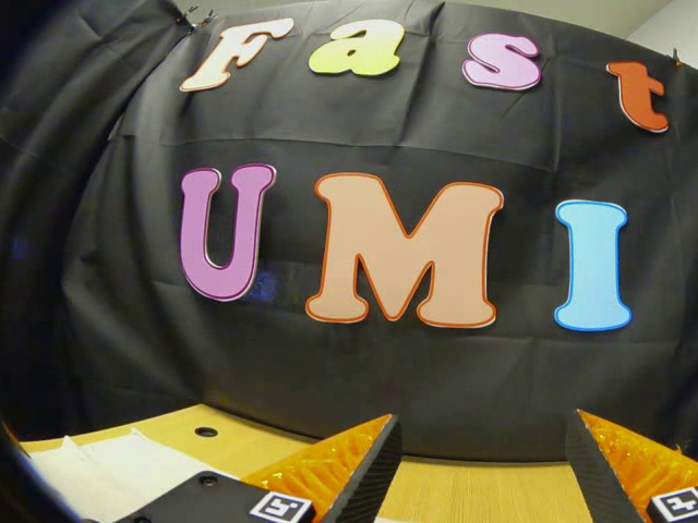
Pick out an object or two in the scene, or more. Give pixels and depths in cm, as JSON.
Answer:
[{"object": "table", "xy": [482, 500], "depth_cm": 41.3}]

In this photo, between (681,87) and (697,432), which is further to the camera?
(681,87)

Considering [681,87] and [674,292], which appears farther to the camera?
[681,87]

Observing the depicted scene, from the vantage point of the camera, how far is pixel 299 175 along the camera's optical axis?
0.721m

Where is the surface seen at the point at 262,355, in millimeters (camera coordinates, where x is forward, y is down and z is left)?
(694, 210, 191)

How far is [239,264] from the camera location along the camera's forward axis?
71.1cm

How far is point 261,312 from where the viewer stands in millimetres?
701

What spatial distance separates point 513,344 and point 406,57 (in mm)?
803

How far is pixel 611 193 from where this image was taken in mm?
600

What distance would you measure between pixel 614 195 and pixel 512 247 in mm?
295

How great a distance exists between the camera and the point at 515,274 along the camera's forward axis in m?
0.615

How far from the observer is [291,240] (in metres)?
0.706

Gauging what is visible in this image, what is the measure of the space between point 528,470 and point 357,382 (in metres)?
0.387

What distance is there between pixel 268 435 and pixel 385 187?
2.126 feet

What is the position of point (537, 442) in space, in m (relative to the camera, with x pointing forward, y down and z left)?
(0.541, 0.419, -0.337)

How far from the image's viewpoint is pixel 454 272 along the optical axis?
63.3 cm

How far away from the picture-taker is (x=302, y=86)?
779 mm
